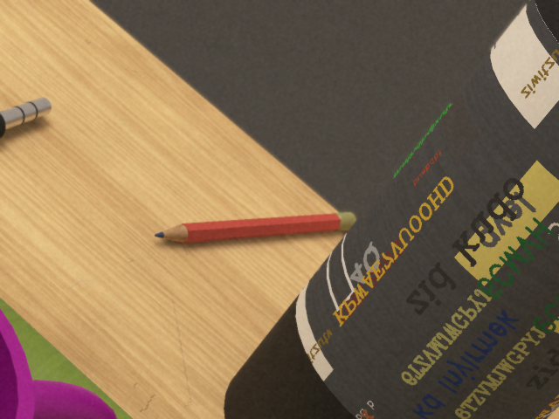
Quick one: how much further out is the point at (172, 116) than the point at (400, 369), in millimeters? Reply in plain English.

My estimate is 165 mm.

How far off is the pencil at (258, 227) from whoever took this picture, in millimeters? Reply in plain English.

467 mm.

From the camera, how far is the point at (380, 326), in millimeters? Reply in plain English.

Its depth is about 343 mm.

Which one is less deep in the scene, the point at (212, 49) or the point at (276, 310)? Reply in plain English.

Pretty sure it's the point at (276, 310).

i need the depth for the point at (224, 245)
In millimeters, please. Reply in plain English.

458 mm.

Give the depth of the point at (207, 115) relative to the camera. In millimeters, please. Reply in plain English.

It's 523 mm away.

